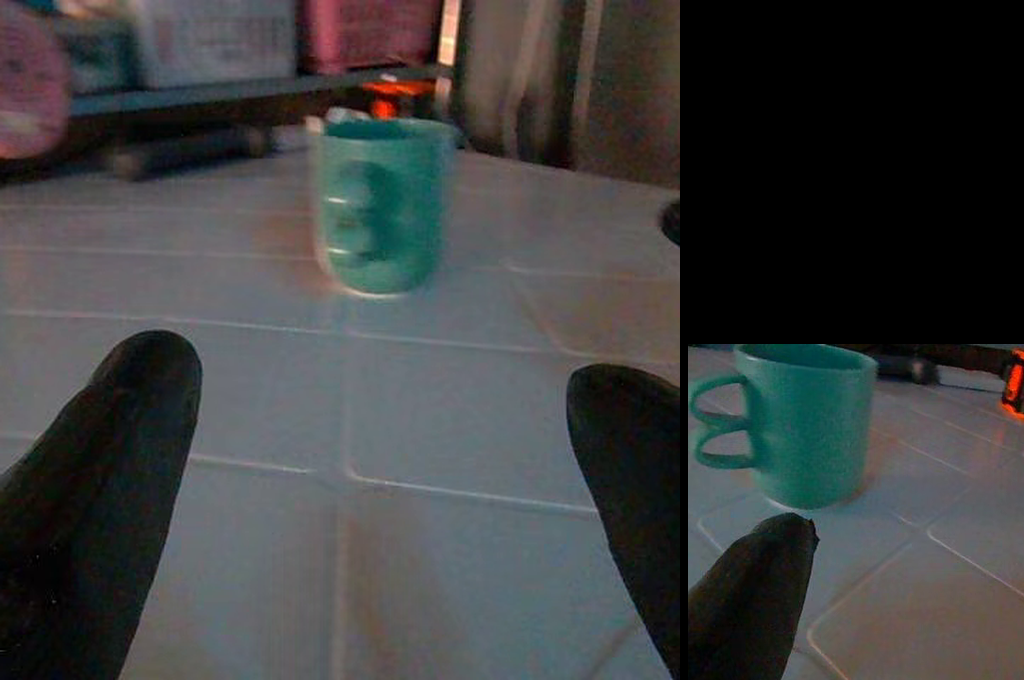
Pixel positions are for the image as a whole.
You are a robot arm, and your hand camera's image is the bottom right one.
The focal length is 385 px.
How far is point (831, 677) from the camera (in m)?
0.148
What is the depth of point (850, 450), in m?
0.233
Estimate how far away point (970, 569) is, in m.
0.222
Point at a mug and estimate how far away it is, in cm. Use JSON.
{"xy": [803, 419], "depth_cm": 20.6}
